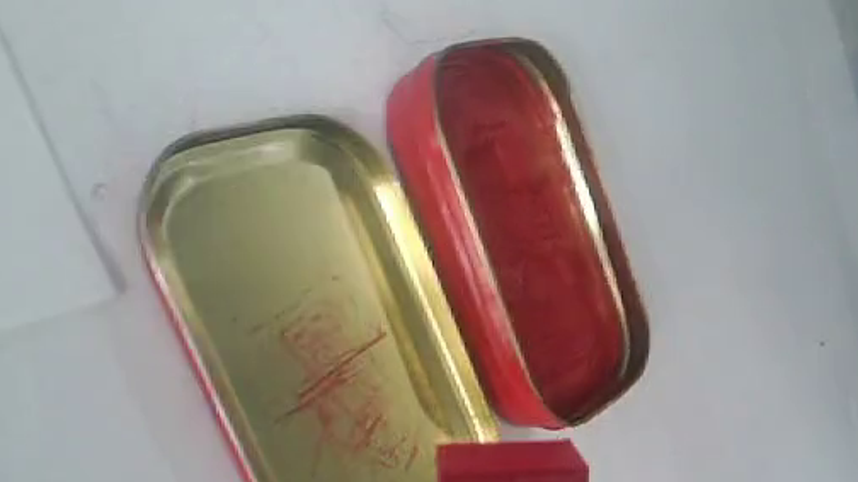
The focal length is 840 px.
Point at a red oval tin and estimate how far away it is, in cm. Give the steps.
Pixel: (492, 157)
Edge pixels: (454, 46), (583, 419)
Span in pixels = sqrt((583 - 454)**2 + (419 - 46)**2) = 395 px
Physical span ~ 13.4 cm
Distance from the camera = focal length * physical span / span in pixels = 840 * 13.4 / 395 = 28.5 cm
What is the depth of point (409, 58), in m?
0.289
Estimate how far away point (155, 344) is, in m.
0.202
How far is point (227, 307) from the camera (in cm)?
21.7
